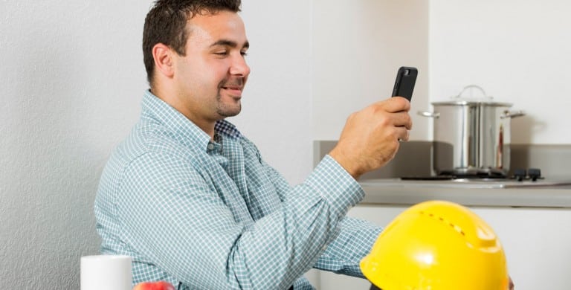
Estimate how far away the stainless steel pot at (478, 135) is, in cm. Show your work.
Endpoints: (419, 113), (525, 113)
True span: about 31.1 cm
Span in pixels = 525 - 419 = 106 px
Focal length: about 800 px
Depth = focal length * true span / span in pixels = 800 * 31.1 / 106 = 234.7 cm
